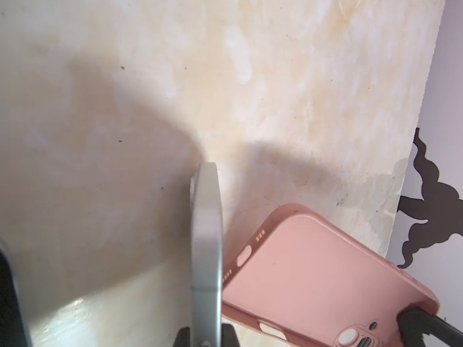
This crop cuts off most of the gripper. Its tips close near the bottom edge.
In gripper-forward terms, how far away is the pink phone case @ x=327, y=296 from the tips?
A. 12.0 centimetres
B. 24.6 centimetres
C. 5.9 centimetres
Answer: C
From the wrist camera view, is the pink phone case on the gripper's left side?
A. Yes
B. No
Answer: B
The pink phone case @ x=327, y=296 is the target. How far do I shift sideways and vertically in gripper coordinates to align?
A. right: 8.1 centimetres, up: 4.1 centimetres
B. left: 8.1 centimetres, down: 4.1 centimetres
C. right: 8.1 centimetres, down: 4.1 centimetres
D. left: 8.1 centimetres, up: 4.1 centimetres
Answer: C
